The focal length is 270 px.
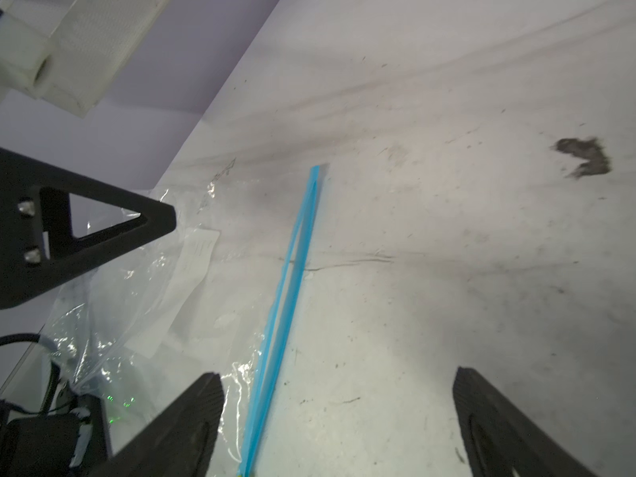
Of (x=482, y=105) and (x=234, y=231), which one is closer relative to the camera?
(x=482, y=105)

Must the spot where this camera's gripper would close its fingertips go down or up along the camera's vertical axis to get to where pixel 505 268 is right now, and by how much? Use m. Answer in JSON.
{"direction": "up", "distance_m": 0.031}

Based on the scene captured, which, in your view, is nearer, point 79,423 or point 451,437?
point 451,437

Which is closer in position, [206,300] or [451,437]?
[451,437]

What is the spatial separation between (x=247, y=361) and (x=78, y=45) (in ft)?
1.185

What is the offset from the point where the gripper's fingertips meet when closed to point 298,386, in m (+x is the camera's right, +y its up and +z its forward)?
(-0.020, -0.057, 0.112)

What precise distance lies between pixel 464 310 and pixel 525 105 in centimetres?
14.4

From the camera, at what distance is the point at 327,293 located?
22.0 centimetres

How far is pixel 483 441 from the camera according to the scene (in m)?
0.079

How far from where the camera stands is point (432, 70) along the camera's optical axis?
23.5 cm

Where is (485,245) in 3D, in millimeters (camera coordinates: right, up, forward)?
(108, -4, 165)

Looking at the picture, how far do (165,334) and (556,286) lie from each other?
36.7cm

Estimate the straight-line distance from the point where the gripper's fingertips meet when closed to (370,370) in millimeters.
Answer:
97

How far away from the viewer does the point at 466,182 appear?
0.185 meters

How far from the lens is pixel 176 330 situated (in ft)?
1.036

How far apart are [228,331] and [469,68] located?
0.311m

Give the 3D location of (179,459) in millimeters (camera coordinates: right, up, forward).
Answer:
(-38, -57, 78)

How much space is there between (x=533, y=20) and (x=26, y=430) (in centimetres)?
56.0

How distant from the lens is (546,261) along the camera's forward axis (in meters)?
0.145

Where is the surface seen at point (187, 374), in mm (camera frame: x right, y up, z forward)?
(-130, -127, 282)

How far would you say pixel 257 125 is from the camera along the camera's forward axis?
37.4 cm

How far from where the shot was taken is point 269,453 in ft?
0.666

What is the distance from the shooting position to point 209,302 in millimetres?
300

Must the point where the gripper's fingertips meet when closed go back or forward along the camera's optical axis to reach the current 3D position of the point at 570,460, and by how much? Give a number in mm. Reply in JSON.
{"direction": "back", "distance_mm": 41}

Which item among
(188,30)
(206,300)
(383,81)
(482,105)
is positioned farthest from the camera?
(188,30)

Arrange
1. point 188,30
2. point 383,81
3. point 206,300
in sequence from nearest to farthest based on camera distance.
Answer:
point 383,81 → point 206,300 → point 188,30

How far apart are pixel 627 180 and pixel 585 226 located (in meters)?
0.032
